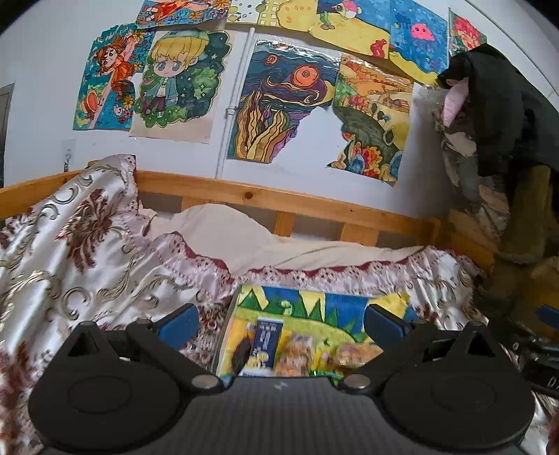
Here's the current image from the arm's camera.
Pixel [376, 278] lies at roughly 60.8 centimetres from the camera.
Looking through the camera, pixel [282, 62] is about 61.9 centimetres away.
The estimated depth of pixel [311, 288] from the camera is 59.0 centimetres.
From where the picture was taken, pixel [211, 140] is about 67.5 centimetres away.
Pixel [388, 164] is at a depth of 74.8 centimetres.
